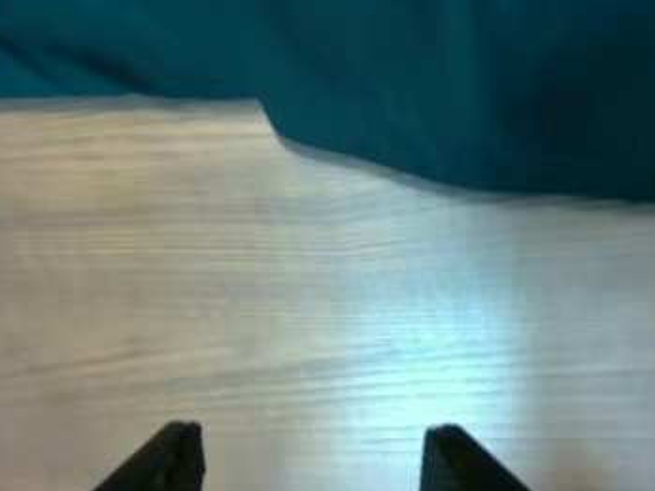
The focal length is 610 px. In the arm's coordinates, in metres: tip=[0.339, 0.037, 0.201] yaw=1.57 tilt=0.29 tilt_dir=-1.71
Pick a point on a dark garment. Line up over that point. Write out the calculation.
Dark garment: at (493, 42)
Going straight down, the gripper lands at: (440, 143)
Offset right in the picture ≈ 0.018 m
Offset up in the picture ≈ 0.045 m
Picture right, in the arm's axes = (cos(yaw), sin(yaw)) = (cos(1.57), sin(1.57)) = (0.001, 1.000)
Picture up, in the arm's axes = (-sin(yaw), cos(yaw)) = (-1.000, 0.001)
Move = offset right * picture right + offset up * picture up = 0.018 * (0.001, 1.000) + 0.045 * (-1.000, 0.001) = (-0.045, 0.018) m
Target = tip + move = (0.339, 0.037) + (-0.045, 0.018) = (0.294, 0.055) m
Length of the move = sqrt((-0.045)^2 + 0.018^2) = 0.048 m
Lined up before moving (within 0.02 m)? 0.048 >= 0.02, so no
